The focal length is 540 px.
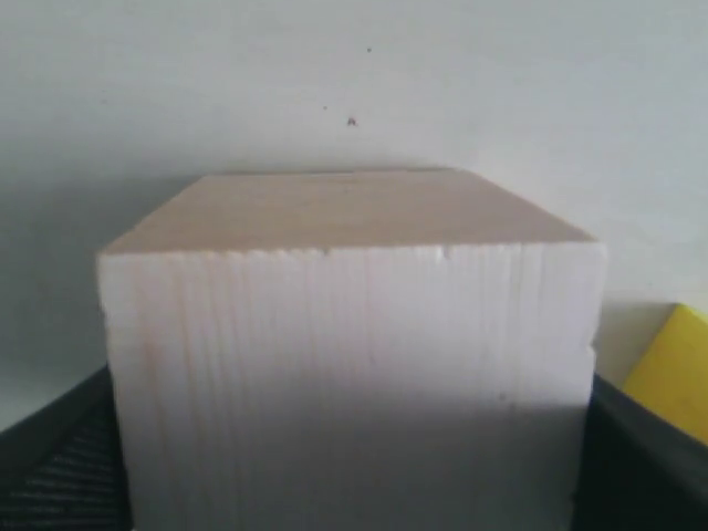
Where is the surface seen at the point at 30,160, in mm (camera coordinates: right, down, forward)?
(-89, -22, 153)

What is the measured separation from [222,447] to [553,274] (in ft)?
0.177

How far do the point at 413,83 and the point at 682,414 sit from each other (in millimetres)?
126

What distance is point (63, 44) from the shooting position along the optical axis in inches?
5.64

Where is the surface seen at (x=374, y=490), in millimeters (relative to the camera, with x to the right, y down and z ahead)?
(3, 31, 68)

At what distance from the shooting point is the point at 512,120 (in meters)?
0.156

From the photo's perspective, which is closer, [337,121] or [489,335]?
[489,335]

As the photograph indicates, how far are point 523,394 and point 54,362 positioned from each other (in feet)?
0.498

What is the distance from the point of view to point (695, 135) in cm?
16.1

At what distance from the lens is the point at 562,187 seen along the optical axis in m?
0.164

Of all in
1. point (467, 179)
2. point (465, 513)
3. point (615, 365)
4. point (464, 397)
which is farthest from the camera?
point (615, 365)

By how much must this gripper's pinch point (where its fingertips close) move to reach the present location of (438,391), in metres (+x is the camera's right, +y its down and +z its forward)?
(0.011, -0.010, -0.039)

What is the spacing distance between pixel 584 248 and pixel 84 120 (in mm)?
133

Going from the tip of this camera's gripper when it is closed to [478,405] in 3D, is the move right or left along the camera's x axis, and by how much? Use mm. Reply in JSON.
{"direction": "right", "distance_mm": 17}

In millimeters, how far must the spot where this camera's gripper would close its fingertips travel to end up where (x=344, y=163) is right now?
67

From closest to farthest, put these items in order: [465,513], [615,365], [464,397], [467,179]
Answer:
[465,513] < [464,397] < [467,179] < [615,365]

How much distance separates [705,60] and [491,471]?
134 millimetres

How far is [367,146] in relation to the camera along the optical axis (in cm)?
15.6

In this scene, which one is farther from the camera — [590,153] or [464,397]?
[590,153]

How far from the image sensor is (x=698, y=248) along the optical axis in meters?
0.173

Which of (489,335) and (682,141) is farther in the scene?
(682,141)

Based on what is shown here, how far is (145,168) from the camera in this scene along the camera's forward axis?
0.509ft

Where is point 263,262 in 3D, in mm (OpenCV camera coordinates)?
(-12, 3, 73)

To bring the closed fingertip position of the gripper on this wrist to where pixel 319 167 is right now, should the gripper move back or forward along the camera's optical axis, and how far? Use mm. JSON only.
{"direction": "forward", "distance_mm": 38}

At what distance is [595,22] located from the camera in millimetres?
149

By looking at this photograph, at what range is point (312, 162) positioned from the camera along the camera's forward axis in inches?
6.18

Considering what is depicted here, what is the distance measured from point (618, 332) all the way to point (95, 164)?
171 millimetres
